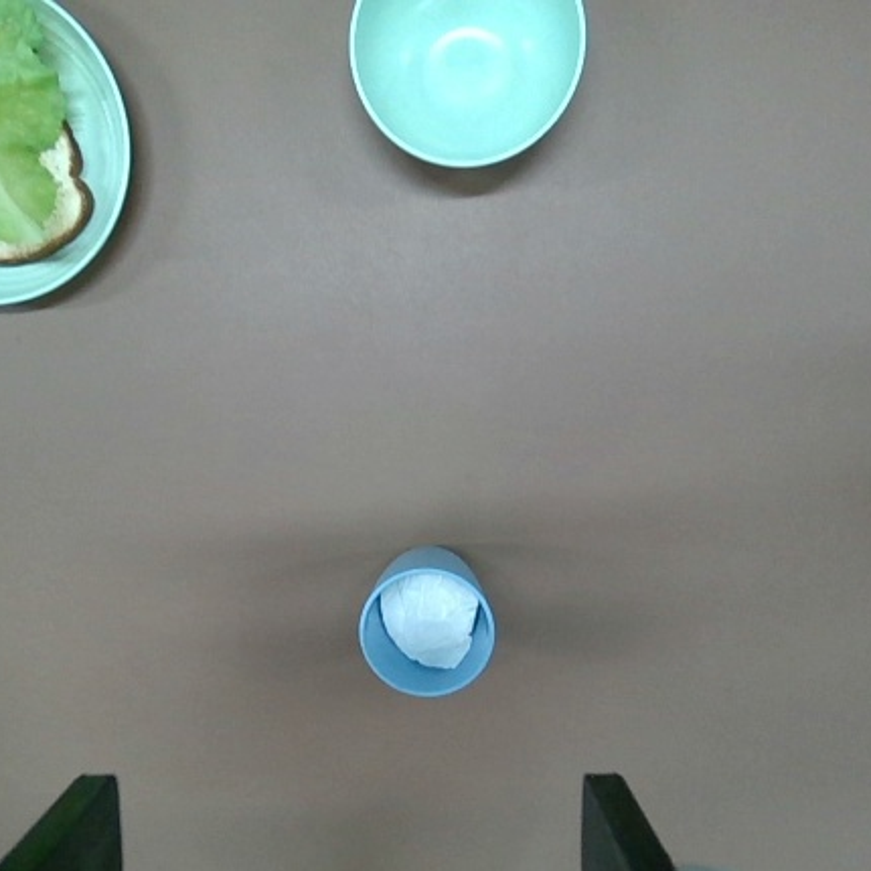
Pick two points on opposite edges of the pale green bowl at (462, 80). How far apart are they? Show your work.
Real size ≈ 12.8 cm
Edge pixels: (355, 84), (576, 84)
Size in the image = 576 − 355 = 221 px
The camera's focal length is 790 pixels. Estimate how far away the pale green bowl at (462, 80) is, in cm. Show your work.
Depth = focal length × real size / size in the image = 790 × 12.8 / 221 = 45.8 cm
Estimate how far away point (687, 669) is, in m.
0.560
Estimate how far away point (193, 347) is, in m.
0.528
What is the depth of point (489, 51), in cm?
48.1
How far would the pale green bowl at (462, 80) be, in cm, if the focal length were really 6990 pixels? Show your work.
Depth = focal length × real size / size in the image = 6990 × 12.8 / 221 = 404.9 cm
